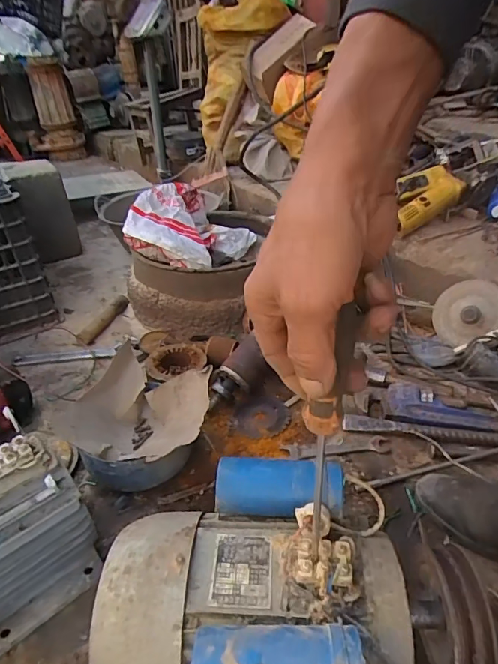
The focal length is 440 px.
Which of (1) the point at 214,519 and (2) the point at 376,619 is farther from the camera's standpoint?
(1) the point at 214,519

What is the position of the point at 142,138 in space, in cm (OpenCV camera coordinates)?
(-55.1, -100.0, 227.4)

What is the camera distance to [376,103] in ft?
0.71

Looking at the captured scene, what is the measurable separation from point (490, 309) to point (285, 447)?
0.52m

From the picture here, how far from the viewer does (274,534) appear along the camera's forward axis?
0.41m

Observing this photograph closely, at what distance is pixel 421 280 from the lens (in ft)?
3.39

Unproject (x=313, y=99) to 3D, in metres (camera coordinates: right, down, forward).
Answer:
(0.203, -0.730, 1.382)

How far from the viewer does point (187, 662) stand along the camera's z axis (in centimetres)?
35.8

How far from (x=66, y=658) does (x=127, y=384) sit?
0.37m

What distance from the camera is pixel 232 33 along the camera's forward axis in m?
1.77

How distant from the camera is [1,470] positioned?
47.9 cm

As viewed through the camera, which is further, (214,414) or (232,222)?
(232,222)

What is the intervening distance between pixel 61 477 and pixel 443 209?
103.7 centimetres

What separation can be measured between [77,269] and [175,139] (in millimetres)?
916

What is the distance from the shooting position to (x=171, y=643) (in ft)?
1.16

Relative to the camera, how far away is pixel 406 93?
21.9 cm

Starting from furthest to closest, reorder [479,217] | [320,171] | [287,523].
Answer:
[479,217] → [287,523] → [320,171]

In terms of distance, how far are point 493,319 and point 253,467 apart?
2.251 feet

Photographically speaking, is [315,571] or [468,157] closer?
[315,571]

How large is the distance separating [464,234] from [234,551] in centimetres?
95.0

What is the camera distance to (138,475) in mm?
626

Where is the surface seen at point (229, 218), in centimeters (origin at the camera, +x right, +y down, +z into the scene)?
(-5.7, -33.6, 130.5)

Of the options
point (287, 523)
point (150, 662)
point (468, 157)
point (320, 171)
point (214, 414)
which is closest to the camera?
point (320, 171)
